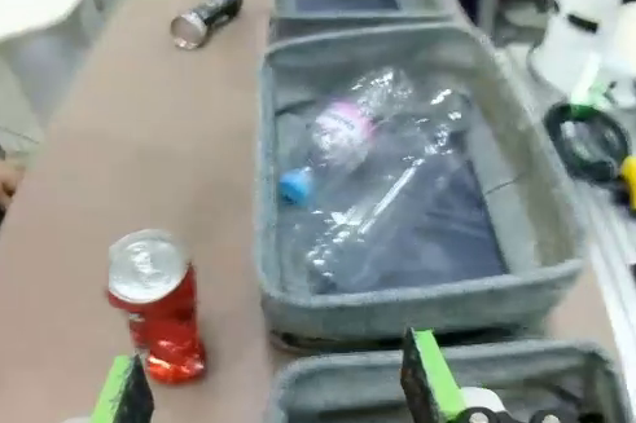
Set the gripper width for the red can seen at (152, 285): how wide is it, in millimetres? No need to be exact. about 42 mm
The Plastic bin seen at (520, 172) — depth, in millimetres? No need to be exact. about 353 mm
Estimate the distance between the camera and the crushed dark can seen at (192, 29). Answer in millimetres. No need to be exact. about 621 mm
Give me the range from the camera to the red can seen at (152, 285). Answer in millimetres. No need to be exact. about 256 mm
